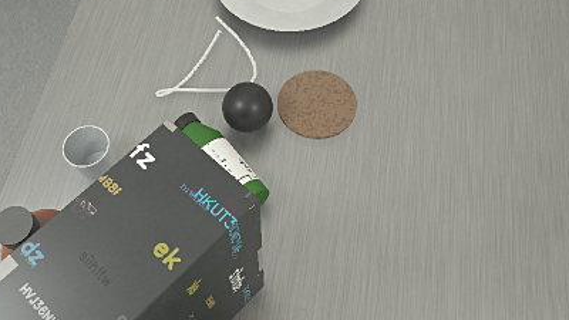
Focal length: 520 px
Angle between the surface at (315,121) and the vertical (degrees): 90
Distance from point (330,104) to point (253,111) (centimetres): 10
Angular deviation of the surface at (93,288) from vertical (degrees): 90
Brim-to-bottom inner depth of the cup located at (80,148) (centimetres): 5
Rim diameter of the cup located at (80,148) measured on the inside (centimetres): 5
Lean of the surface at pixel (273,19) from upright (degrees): 69
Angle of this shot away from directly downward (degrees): 27
